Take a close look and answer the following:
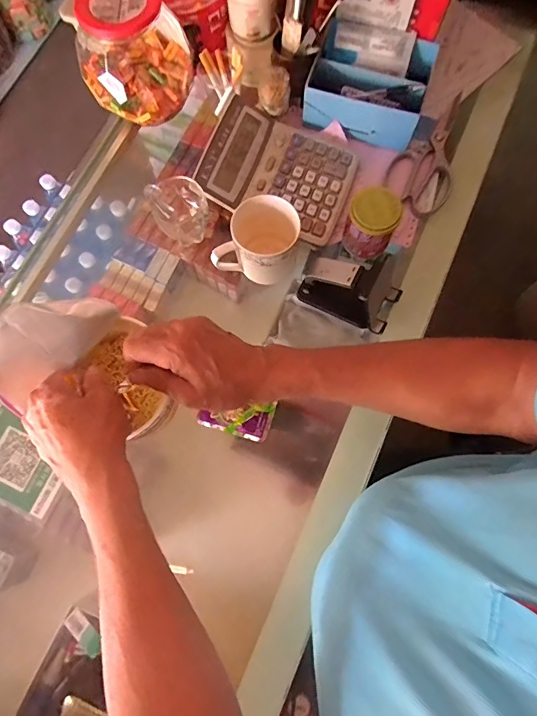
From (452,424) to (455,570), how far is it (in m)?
0.167

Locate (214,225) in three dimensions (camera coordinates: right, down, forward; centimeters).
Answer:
(-9.8, -23.9, 77.4)

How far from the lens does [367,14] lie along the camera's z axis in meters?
0.557

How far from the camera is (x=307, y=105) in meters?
0.595

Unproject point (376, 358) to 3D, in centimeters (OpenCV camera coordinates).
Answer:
(9.8, 0.0, 39.2)

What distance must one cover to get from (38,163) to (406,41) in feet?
4.612

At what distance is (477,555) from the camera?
246mm

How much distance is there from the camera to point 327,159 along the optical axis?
23.51 inches

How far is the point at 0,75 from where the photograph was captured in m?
1.755

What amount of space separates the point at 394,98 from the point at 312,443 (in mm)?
514

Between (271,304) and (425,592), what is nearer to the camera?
(425,592)

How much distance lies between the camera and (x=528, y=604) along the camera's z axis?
0.645 feet

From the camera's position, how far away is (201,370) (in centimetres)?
37.5

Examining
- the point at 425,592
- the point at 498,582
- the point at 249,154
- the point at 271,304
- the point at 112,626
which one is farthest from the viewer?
the point at 271,304

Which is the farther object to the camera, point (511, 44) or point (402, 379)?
point (511, 44)

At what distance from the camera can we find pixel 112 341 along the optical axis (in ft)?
1.638

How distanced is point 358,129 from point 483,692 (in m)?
0.621

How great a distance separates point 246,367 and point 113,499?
153 mm

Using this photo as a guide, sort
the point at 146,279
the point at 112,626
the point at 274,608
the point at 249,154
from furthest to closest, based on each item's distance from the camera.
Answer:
1. the point at 146,279
2. the point at 249,154
3. the point at 274,608
4. the point at 112,626

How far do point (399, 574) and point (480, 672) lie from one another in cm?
9.4

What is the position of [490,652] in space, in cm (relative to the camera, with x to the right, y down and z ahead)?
(10.6, 14.0, 20.5)

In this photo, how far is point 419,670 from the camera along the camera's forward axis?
0.736 feet

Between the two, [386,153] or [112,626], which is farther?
[386,153]
